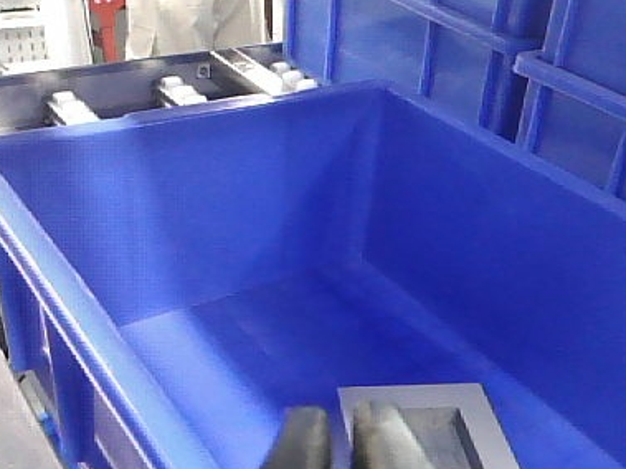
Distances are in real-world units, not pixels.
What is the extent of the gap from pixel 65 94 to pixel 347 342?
1.879 ft

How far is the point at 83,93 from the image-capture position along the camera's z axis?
1.057 metres

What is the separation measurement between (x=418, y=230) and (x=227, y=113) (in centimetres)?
18.8

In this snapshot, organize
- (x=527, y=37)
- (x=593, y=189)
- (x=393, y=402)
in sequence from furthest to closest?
(x=527, y=37)
(x=593, y=189)
(x=393, y=402)

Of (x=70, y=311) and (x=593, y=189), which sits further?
(x=593, y=189)

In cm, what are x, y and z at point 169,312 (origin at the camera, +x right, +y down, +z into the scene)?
(-11.5, 6.3, 65.3)

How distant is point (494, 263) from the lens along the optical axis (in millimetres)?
610

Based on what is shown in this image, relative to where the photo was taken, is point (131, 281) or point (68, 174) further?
point (131, 281)

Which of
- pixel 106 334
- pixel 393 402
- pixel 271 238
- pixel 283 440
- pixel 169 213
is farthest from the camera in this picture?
pixel 271 238

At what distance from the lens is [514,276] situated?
0.594 metres

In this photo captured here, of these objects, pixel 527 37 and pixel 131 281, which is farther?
pixel 527 37

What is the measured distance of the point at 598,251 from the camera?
52.9 centimetres

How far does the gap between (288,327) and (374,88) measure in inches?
8.18

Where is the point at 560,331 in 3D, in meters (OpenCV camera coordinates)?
(0.175, 0.068, 0.570)

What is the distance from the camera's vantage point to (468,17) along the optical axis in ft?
2.776

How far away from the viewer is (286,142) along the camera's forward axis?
64.3cm

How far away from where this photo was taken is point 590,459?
0.550 metres

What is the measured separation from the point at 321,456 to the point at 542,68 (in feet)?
2.293

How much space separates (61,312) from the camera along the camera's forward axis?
0.382 m

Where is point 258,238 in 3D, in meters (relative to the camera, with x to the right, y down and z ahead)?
(-0.045, 0.003, 0.672)

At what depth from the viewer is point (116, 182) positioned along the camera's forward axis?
574 mm

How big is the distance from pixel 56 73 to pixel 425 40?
0.461 metres

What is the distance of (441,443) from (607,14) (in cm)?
42.2
